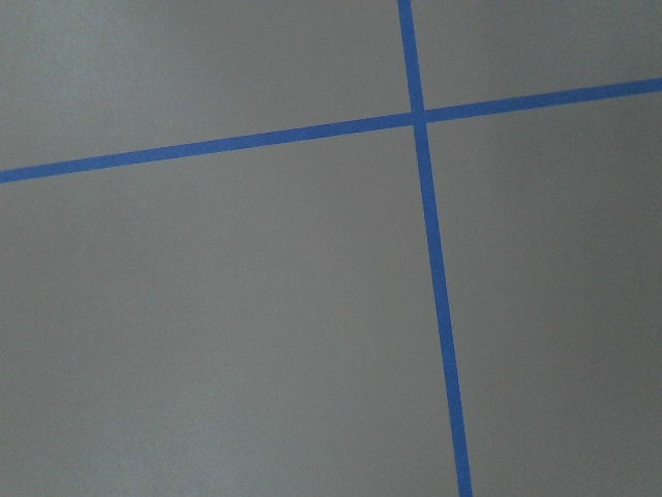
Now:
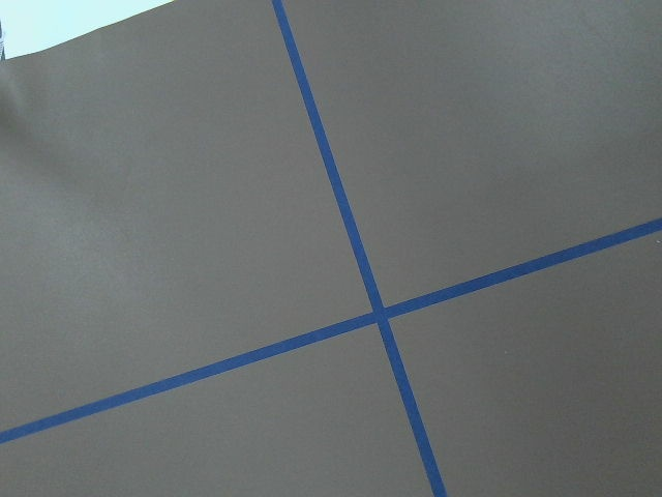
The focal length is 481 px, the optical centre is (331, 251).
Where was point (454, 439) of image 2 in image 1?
[470, 261]
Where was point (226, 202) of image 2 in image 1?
out of view
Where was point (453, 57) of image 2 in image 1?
out of view
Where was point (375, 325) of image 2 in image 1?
[411, 127]
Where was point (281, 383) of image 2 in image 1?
[294, 173]
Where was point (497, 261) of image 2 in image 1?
[565, 79]
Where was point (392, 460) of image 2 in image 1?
[400, 271]
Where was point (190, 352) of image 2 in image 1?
[195, 122]
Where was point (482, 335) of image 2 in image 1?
[527, 159]
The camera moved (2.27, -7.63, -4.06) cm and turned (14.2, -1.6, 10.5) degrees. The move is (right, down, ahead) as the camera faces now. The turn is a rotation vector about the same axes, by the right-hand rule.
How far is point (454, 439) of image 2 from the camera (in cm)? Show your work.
Match in image 1: (470, 261)
Lens distortion: small
Without the rotation = (470, 261) rotated by (-14.2, 1.6, -10.5) degrees = (500, 355)
Disparity in y = 355 − 439 = -84 px
Pixels from centre = 355 − 251 = 104 px
Depth = (focal length × move down − pixels from centre × move ahead) ÷ disparity = (481 × (-7.63) − 104 × (-4.06)) ÷ (-84) = (-3670.03 − (-422.24)) ÷ (-84) = -3247.79 ÷ (-84) = 38.7 cm
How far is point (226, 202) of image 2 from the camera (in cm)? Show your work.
Match in image 1: out of view, so can't triangulate
Estimated depth ≈ 46.3 cm
